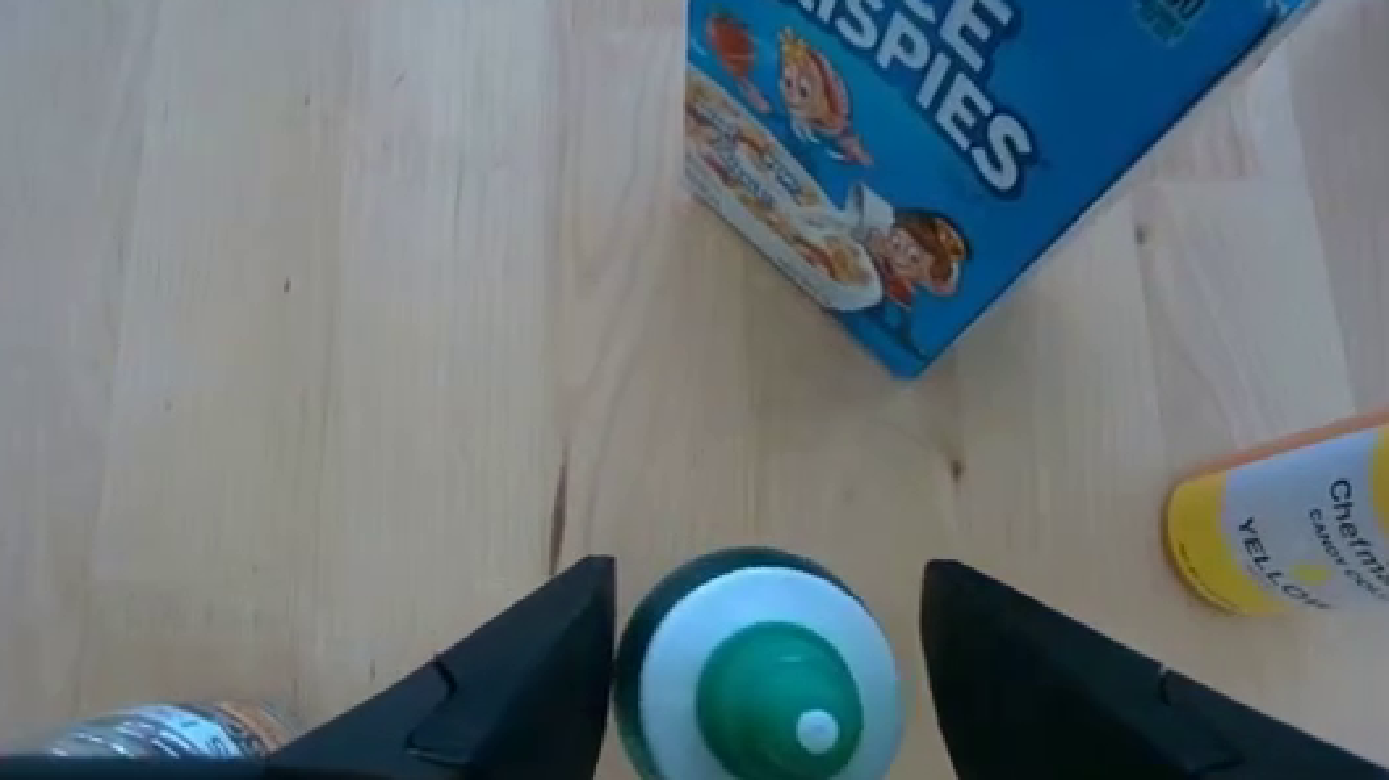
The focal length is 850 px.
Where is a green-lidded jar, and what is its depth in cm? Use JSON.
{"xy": [760, 692], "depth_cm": 7.9}
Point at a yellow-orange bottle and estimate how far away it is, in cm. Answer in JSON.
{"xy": [1358, 516], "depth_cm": 13.6}
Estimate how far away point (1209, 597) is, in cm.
18.1
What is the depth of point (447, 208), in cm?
19.7
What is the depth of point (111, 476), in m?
0.18
